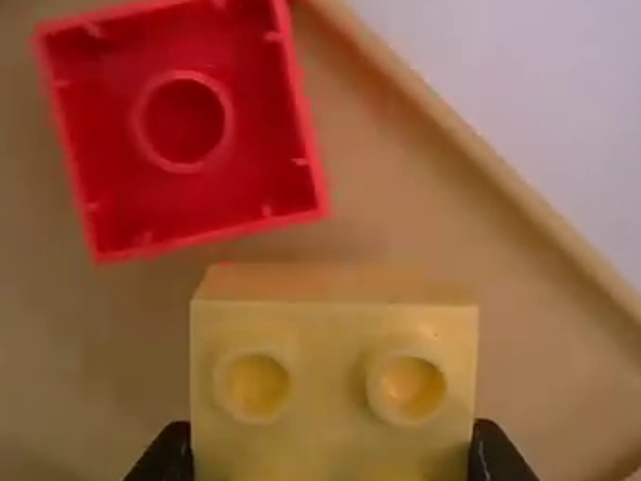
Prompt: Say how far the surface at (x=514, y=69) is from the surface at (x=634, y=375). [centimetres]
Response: Straight line: 5.6 cm.

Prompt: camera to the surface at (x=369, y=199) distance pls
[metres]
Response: Depth: 0.121 m.

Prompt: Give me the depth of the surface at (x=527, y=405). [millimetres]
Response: It's about 128 mm away.

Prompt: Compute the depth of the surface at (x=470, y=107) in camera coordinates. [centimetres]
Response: Its depth is about 12.2 cm.

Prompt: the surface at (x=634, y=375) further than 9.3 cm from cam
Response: yes

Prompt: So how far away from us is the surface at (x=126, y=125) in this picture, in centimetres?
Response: The camera is 10.0 cm from the surface at (x=126, y=125).

